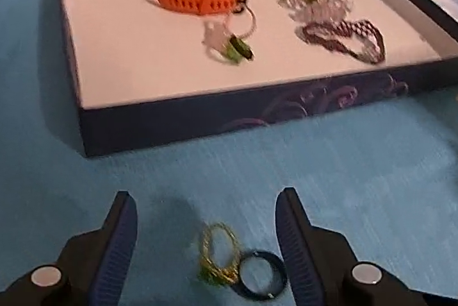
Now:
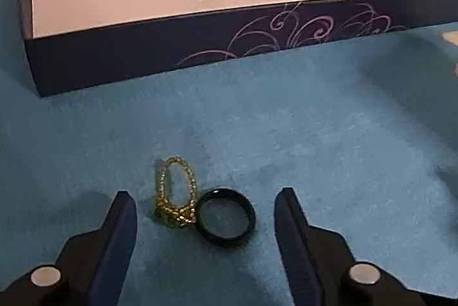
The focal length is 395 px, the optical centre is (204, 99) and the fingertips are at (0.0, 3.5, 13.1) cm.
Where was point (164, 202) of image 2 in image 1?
[208, 263]
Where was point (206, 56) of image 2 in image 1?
[241, 124]
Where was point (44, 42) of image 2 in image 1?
[97, 112]
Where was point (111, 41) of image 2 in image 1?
[156, 110]
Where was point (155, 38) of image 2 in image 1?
[197, 109]
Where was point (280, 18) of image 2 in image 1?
[310, 91]
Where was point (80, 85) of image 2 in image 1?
[125, 148]
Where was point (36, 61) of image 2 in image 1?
[87, 129]
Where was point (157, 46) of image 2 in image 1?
[198, 115]
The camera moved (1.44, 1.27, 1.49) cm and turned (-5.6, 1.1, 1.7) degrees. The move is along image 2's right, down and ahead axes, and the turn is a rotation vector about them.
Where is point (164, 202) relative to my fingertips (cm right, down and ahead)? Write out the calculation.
In image 1: (208, 263)
Lens distortion: large, but it mostly cancels out here
With the camera's turn undone = (208, 263) rotated by (5.6, -1.1, -1.7) degrees = (205, 219)
Disparity in x = 205 - 164 = 41 px
Pixels from centre = 205 - 204 = 1 px
Depth = (focal length * move right - pixels from centre * move ahead) / disparity = (395 * 1.44 - 1 * 1.49) / 41 = (568.8 - 1.49) / 41 = 567.31 / 41 = 13.8 cm
Right of the camera = (x - centre x) * depth / focal length = (164 - 204) * 13.8 / 395 = -1.4 cm
Down from the camera = (y - centre y) * depth / focal length = (202 - 99) * 13.8 / 395 = 3.6 cm
From the fingertips = (right, down, depth) - fingertips = (-1.4, 3.6, 13.8) - (0.0, 3.5, 13.1) = (-1.4, 0.1, 0.7) cm
Would closing now pinch that exact spot? maybe
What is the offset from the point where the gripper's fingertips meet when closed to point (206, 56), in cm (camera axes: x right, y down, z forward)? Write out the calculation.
In image 1: (241, 124)
Lens distortion: small
With the camera's turn undone = (241, 124) rotated by (5.6, -1.1, -1.7) degrees = (233, 84)
Disparity in y = 84 - 56 = 28 px
Pixels from centre = 84 - 99 = -15 px
Depth = (focal length * move down - pixels from centre * move ahead) / disparity = (395 * 1.27 - (-15) * 1.49) / 28 = (501.65 - (-22.35)) / 28 = 524 / 28 = 18.7 cm
Right of the camera = (x - centre x) * depth / focal length = (206 - 204) * 18.7 / 395 = 0.1 cm
Down from the camera = (y - centre y) * depth / focal length = (56 - 99) * 18.7 / 395 = -2.0 cm
From the fingertips = (right, down, depth) - fingertips = (0.1, -2.0, 18.7) - (0.0, 3.5, 13.1) = (0.1, -5.5, 5.6) cm
Would closing now pinch that exact spot? no
